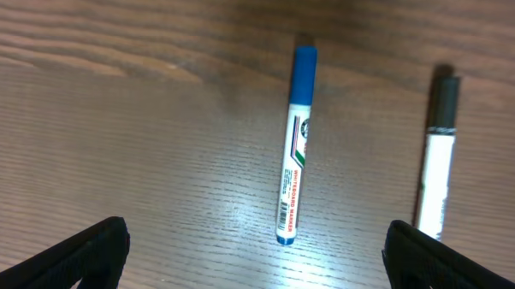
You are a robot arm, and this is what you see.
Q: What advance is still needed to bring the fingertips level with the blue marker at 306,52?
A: Approx. 11.7 cm.
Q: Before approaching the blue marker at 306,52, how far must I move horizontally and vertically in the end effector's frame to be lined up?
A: Shift 3.5 cm to the right and 4.1 cm up.
